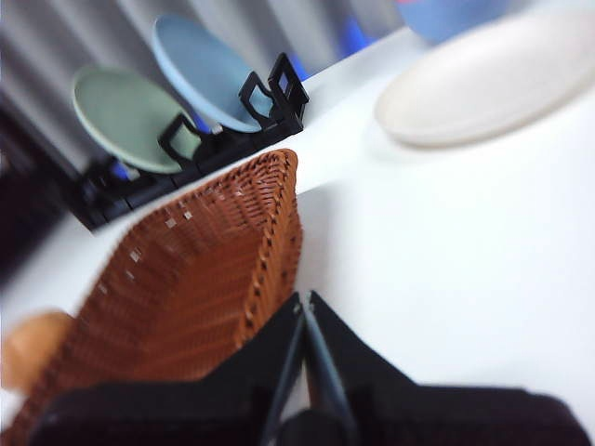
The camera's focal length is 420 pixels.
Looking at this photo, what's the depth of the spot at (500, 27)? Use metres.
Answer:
0.446 m from the camera.
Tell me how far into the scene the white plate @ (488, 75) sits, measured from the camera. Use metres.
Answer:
0.423 m from the camera.
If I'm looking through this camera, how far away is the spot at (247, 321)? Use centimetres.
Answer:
The spot at (247, 321) sits about 22.8 cm away.
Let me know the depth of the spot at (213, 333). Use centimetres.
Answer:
It's about 32.5 cm away.
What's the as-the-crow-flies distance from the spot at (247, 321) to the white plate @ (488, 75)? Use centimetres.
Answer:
The distance is about 35.3 cm.
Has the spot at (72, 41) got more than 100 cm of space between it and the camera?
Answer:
no
